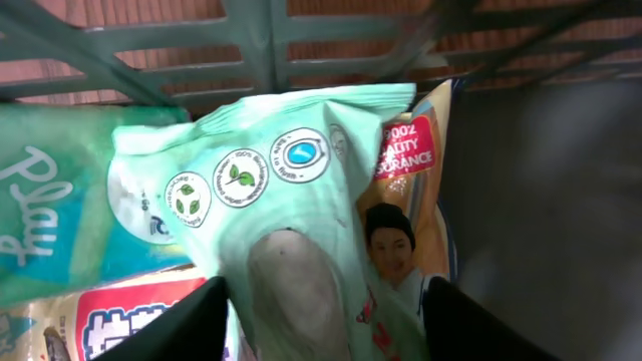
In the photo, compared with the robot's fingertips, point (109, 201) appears higher.
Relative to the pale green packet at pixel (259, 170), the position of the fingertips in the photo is lower.
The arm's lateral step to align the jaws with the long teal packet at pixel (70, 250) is 0.068 meters left.
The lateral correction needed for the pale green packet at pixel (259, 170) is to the left.
